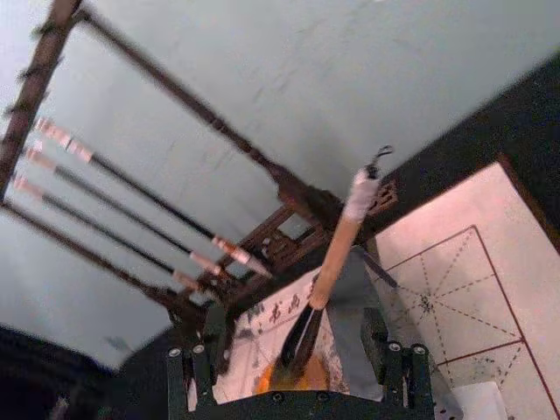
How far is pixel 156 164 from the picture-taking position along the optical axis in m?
0.468

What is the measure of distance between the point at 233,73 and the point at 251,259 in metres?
0.203

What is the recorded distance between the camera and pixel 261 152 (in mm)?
305

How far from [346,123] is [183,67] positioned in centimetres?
19.1

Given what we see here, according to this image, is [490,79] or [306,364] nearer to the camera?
[306,364]

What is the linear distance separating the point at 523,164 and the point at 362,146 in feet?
0.566

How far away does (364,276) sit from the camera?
259mm

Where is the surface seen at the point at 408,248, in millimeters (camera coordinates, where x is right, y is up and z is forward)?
(122, -36, 323)

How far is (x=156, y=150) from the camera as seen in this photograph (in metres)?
0.453

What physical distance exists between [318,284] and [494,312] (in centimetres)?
11.8

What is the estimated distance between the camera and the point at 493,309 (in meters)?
0.230

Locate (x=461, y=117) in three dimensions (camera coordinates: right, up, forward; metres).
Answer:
(0.200, 0.101, 0.372)

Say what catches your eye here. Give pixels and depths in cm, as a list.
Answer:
- brush (335, 254): 23.4 cm

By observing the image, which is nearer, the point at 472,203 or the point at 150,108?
the point at 472,203

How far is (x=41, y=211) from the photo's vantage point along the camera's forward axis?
0.561 meters

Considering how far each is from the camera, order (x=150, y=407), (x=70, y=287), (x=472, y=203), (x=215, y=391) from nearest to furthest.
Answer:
1. (x=472, y=203)
2. (x=215, y=391)
3. (x=150, y=407)
4. (x=70, y=287)

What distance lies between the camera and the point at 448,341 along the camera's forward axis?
0.240 m

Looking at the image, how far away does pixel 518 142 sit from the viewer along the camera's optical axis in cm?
29.4
